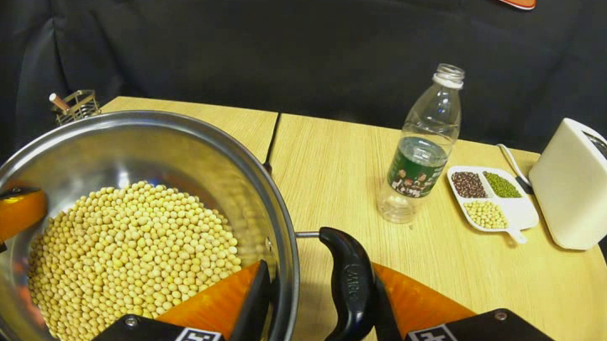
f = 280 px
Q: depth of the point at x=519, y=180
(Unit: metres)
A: 0.414 metres
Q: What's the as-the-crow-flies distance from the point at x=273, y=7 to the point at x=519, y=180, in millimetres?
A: 635 millimetres
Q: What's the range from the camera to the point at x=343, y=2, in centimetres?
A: 43.1 centimetres
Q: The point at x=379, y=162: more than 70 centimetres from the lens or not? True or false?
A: false
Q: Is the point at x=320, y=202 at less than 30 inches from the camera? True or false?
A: true
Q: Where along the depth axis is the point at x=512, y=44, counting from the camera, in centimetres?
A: 40.6 centimetres
